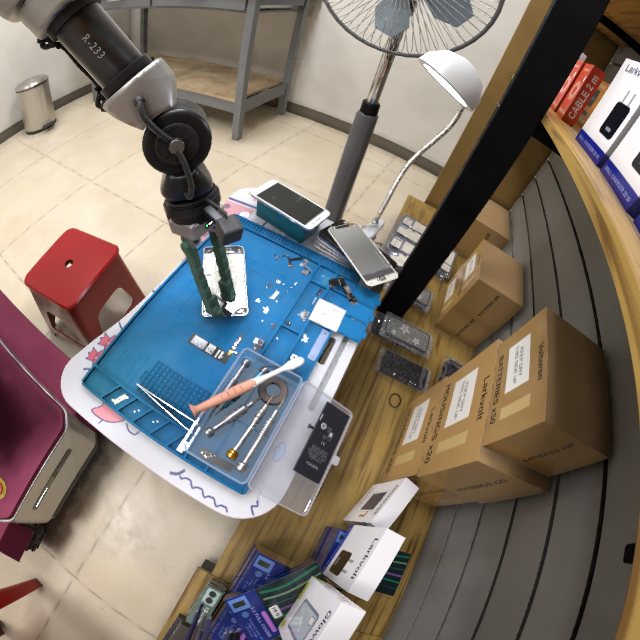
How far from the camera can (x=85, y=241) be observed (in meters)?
0.751

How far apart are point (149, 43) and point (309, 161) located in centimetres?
192.7

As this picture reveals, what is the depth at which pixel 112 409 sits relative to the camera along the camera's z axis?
403 millimetres

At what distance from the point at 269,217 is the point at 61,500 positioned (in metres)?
0.870

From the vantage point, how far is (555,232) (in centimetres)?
77.7

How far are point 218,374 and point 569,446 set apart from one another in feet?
1.699

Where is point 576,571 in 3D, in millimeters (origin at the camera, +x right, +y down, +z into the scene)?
(345, 339, 257)

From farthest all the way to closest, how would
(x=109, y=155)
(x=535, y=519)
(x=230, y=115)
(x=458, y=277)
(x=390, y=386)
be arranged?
(x=230, y=115) > (x=109, y=155) > (x=458, y=277) > (x=390, y=386) > (x=535, y=519)

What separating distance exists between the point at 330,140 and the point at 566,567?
6.995ft

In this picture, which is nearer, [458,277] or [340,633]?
[340,633]

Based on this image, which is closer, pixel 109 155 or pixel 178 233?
pixel 178 233

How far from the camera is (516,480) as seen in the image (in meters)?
0.418

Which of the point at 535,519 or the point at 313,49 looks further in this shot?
the point at 313,49

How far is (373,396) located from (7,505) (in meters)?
0.931

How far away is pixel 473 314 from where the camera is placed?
911 mm

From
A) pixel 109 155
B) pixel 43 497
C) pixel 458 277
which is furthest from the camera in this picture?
pixel 109 155

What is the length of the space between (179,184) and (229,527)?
0.795 m

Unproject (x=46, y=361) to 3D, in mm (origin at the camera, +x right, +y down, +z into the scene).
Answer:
(-681, 103, 626)

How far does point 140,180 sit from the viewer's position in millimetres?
1302

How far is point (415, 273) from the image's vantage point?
32.71 inches

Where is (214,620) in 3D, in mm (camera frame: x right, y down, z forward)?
(-202, 574, 426)

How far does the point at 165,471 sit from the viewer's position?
1.269ft

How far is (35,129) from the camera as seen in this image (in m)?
1.364
